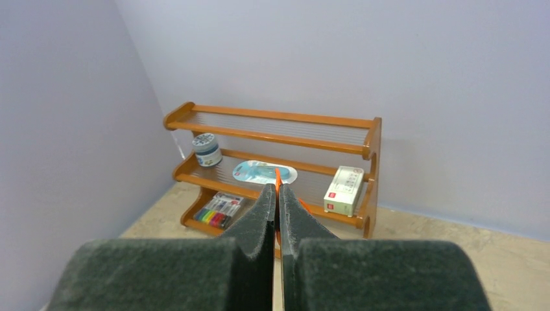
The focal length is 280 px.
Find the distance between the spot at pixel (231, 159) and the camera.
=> Around 76.4 centimetres.
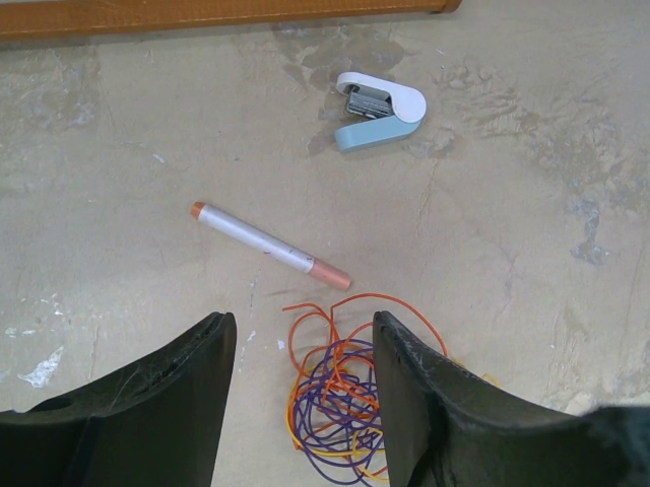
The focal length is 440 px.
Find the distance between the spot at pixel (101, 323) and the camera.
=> Around 29.1 centimetres.
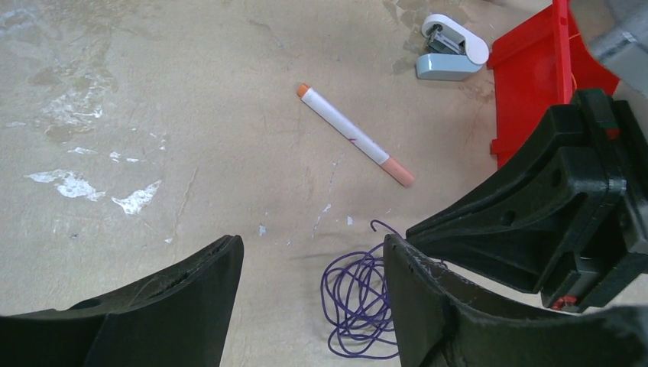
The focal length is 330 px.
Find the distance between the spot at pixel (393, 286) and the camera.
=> Around 12.5 centimetres.
